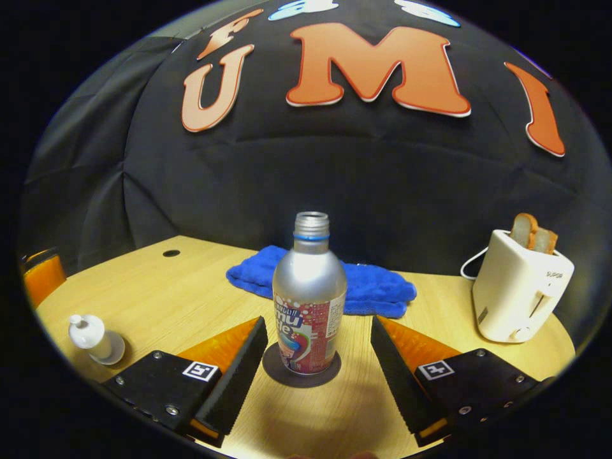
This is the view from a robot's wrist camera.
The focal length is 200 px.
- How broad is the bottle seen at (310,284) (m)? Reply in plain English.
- Width-wise, the bottle seen at (310,284) comes in at 0.051m.
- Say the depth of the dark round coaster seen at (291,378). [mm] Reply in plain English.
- The camera is separated from the dark round coaster seen at (291,378) by 159mm.
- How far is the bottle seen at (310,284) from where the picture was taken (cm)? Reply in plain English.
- Looking through the camera, the bottle seen at (310,284) is about 12.8cm away.
